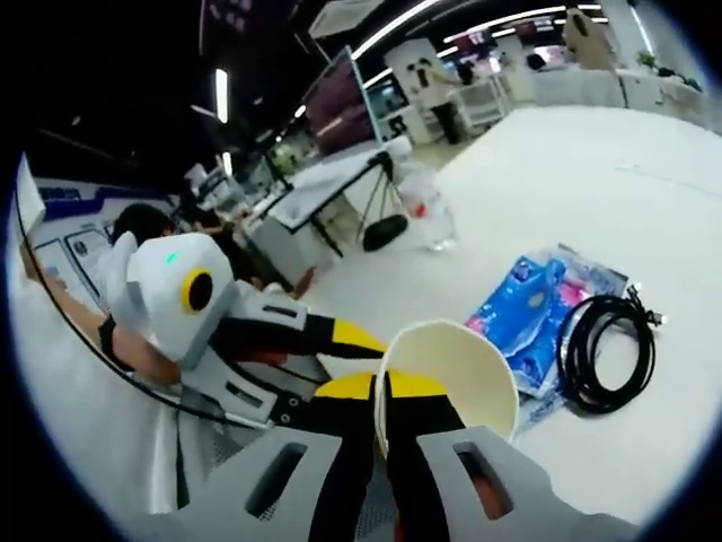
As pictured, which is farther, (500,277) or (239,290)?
(500,277)

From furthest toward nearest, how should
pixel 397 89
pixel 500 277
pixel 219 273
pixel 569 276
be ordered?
pixel 397 89, pixel 500 277, pixel 569 276, pixel 219 273

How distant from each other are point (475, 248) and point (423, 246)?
9.4 cm

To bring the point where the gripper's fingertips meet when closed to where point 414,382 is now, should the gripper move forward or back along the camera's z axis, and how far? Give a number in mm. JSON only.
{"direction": "back", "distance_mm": 41}

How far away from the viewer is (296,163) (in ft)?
12.51

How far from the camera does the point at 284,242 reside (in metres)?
1.70

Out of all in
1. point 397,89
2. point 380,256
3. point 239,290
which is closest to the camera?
point 239,290

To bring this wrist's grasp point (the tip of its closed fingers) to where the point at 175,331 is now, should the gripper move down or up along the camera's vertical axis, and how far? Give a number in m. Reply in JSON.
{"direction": "up", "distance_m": 0.022}

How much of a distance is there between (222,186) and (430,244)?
14.291 feet

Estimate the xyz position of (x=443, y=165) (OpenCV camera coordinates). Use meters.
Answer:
(0.862, -1.193, 2.608)

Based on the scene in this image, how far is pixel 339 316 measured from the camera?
368mm

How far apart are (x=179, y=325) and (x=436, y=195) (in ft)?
1.02

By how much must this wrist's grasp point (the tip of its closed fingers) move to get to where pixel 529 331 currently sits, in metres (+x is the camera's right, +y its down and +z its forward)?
(0.118, -0.001, 0.032)

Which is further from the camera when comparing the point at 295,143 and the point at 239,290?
the point at 295,143

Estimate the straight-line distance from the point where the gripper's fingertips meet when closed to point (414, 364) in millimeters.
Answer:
23

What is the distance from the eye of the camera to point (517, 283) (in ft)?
0.71

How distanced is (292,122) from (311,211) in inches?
170.22

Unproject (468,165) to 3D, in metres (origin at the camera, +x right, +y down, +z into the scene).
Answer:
(0.249, -0.256, 0.543)

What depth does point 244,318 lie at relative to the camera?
0.484ft

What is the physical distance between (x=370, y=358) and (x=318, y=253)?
172.9cm

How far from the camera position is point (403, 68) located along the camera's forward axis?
10.309 ft

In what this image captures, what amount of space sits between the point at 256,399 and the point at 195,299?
66 millimetres

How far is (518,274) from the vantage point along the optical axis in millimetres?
222

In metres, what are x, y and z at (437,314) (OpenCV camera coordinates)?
(0.078, 0.059, 0.274)

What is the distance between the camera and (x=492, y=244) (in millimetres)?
308

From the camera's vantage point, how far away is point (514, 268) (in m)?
0.23

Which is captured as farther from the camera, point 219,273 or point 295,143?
point 295,143
